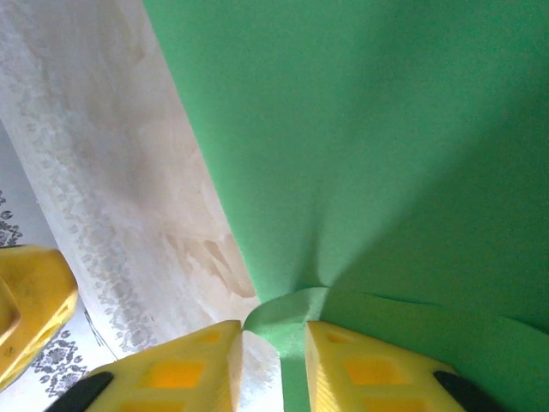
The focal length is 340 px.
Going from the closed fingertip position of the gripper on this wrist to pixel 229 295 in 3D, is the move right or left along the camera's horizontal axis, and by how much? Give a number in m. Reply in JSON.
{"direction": "left", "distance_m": 0.018}

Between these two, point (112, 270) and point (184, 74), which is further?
point (112, 270)

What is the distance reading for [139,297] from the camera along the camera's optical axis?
24.3 centimetres

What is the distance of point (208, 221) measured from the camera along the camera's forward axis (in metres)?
0.118

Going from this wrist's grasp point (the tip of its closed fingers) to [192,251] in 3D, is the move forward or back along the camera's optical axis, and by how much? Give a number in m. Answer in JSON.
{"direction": "forward", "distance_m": 0.044}

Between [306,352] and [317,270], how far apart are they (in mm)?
24

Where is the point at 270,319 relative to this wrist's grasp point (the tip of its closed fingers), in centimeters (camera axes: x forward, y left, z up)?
(0.3, 0.2, 0.4)

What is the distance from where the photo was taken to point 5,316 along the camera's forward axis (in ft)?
0.266

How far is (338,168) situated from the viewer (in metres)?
0.066

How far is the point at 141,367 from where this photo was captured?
6.6cm

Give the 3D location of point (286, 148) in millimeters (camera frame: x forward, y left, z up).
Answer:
(75, -3, 14)

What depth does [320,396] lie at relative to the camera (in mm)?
74

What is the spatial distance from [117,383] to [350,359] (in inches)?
1.77

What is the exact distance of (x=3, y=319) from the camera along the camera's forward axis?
3.18 inches

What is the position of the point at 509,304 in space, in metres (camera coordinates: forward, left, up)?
(0.051, -0.036, -0.015)

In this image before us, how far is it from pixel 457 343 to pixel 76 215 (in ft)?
1.068

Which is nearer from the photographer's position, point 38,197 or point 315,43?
point 315,43

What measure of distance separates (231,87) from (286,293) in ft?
0.186

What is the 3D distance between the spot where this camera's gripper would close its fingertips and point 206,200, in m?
0.049

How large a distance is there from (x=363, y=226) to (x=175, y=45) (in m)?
0.071

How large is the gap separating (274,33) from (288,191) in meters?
0.034

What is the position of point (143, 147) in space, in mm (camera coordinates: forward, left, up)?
(135, 52, 25)

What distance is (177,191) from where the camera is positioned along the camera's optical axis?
127 mm

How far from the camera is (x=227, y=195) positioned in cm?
10.1

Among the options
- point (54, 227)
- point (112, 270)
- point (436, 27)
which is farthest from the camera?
point (54, 227)

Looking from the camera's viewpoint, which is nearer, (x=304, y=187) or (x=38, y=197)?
(x=304, y=187)

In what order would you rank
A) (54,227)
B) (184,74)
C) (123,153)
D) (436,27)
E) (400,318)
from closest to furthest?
(436,27)
(400,318)
(184,74)
(123,153)
(54,227)
